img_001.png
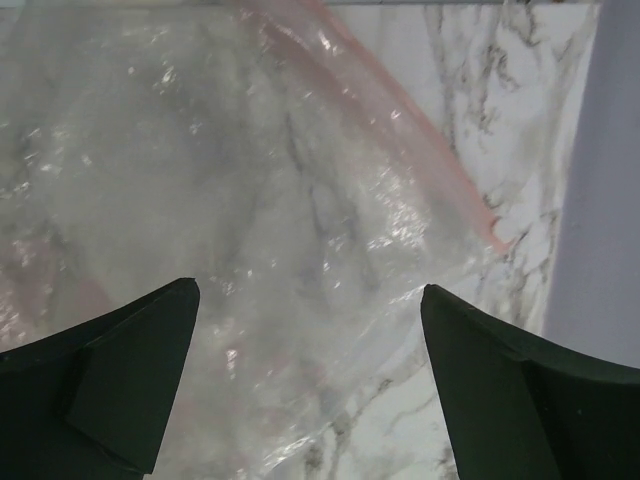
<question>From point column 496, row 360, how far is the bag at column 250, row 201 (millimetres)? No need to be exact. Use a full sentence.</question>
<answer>The distance of point column 496, row 360 from the bag at column 250, row 201 is about 149 millimeters.</answer>
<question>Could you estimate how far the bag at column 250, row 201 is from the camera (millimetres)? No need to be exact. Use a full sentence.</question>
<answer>The bag at column 250, row 201 has a depth from the camera of 204 millimeters.</answer>
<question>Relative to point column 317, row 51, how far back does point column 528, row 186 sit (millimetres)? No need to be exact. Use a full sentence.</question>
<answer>Seen from the camera, point column 528, row 186 lies further off than point column 317, row 51 by about 88 millimeters.</answer>
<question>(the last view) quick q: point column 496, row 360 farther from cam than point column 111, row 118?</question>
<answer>no</answer>
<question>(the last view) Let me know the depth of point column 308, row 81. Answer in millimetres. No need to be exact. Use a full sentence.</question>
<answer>Seen from the camera, point column 308, row 81 lies at a depth of 192 millimeters.</answer>
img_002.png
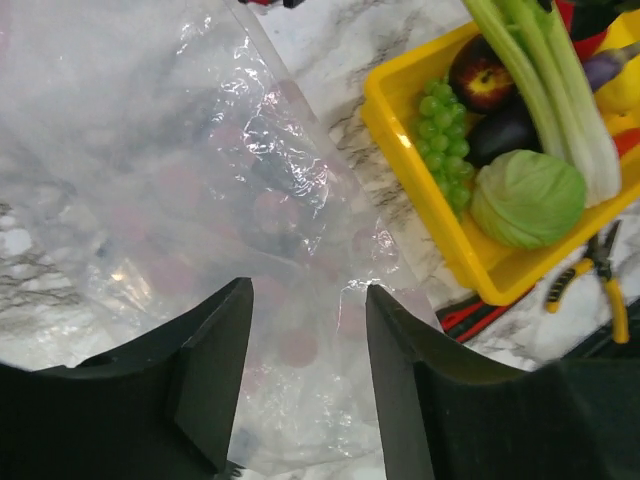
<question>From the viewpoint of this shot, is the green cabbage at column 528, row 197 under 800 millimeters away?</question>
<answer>yes</answer>
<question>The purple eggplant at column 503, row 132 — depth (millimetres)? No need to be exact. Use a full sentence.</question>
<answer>The camera is separated from the purple eggplant at column 503, row 132 by 397 millimeters.</answer>
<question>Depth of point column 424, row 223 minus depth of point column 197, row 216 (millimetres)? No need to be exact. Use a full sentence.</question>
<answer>Point column 424, row 223 sits deeper in the scene than point column 197, row 216, by 59 millimeters.</answer>
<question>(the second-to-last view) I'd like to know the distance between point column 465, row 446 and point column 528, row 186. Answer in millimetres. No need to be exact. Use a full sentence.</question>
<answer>A straight line from point column 465, row 446 to point column 528, row 186 would be 227 millimeters long.</answer>
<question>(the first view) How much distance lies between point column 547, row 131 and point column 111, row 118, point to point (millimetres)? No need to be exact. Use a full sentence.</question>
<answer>distance from point column 547, row 131 to point column 111, row 118 is roughly 264 millimeters</answer>
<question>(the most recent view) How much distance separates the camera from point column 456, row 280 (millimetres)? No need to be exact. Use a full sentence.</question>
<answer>Seen from the camera, point column 456, row 280 lies at a depth of 417 millimeters.</answer>
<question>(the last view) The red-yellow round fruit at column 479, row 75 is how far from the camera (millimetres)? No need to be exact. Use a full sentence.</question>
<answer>Seen from the camera, the red-yellow round fruit at column 479, row 75 lies at a depth of 376 millimeters.</answer>
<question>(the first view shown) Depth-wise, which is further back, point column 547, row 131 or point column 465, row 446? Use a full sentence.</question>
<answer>Ranking point column 547, row 131 and point column 465, row 446 by depth, the farther comes out as point column 547, row 131.</answer>
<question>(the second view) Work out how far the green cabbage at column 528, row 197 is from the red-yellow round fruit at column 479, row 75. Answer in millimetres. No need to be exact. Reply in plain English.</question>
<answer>Straight-line distance, the green cabbage at column 528, row 197 to the red-yellow round fruit at column 479, row 75: 129 millimeters.</answer>
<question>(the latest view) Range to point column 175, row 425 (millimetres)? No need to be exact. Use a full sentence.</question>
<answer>The camera sees point column 175, row 425 at a depth of 74 millimeters.</answer>
